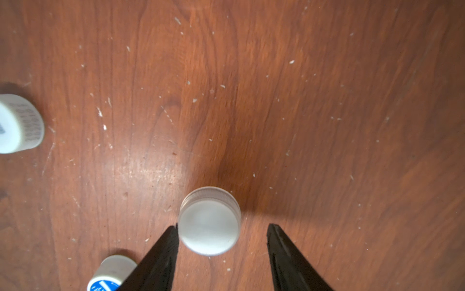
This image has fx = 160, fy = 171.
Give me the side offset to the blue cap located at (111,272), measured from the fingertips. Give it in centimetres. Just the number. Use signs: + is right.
-7.9
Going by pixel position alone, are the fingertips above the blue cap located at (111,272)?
yes
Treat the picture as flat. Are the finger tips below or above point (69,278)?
above
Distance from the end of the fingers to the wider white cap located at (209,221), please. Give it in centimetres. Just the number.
1.3
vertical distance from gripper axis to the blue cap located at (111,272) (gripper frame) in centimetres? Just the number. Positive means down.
+3.8
